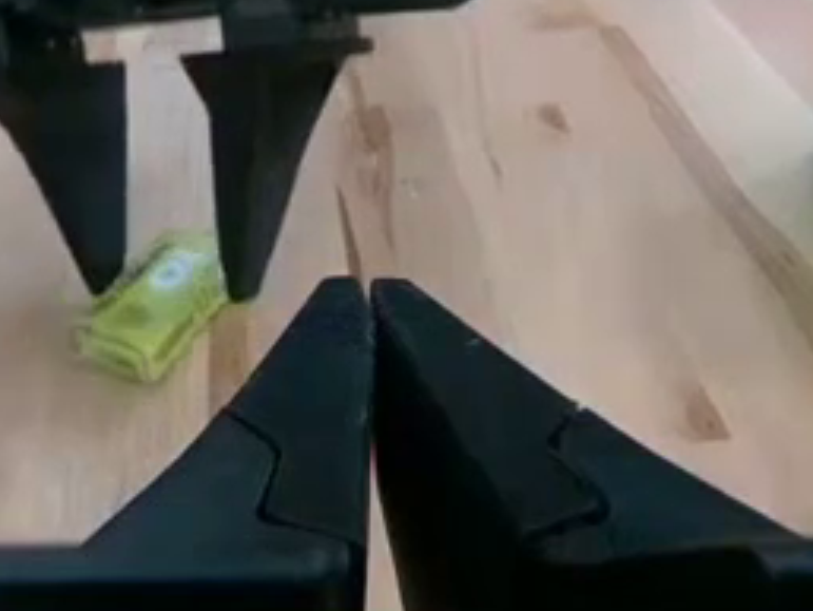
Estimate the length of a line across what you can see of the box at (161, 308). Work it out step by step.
Actual span ≈ 2.8 cm
Edge pixels: (124, 274), (194, 339)
Span in the image = √((194 - 124)² + (339 - 274)²) = 96 px
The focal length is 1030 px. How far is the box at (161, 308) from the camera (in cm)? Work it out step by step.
Depth = focal length · actual span / span in the image = 1030 · 2.8 / 96 = 30.0 cm
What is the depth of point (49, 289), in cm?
32.3
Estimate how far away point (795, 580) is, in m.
0.036
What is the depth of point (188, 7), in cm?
26.9
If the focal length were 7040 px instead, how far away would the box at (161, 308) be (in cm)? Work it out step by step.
Depth = focal length · actual span / span in the image = 7040 · 2.8 / 96 = 205.3 cm
